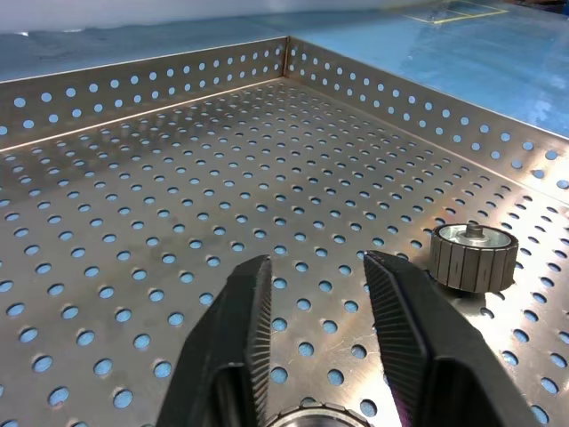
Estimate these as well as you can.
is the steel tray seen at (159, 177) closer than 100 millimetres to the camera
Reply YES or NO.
NO

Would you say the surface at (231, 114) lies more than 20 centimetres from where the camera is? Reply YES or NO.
YES

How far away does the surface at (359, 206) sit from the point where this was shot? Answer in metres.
0.237 metres

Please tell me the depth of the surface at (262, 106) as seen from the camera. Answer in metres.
0.334 metres

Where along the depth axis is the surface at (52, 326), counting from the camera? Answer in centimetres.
15.0 centimetres

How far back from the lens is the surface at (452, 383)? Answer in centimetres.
6.1 centimetres

